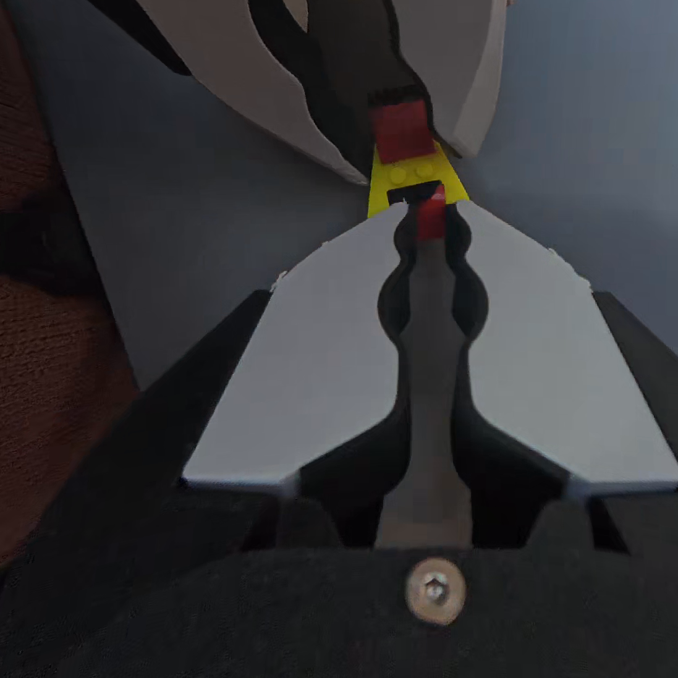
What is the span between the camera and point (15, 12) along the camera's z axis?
15.8 cm

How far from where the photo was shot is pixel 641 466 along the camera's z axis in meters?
0.063

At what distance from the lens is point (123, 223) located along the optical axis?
172 mm

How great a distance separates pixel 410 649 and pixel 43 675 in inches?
1.36

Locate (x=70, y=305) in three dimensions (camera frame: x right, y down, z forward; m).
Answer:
(-0.081, -0.013, 0.177)

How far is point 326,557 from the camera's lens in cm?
5.8

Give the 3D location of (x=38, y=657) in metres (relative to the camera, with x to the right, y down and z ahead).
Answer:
(-0.027, 0.029, 0.060)

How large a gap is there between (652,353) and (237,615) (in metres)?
0.067

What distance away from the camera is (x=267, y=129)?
0.406 ft

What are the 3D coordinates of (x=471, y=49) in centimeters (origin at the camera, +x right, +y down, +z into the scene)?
(2.8, -6.2, 9.5)

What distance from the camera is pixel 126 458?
0.076m

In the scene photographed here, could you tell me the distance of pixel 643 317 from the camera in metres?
0.156

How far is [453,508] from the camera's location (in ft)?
0.603

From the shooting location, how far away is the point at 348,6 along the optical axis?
0.468 feet
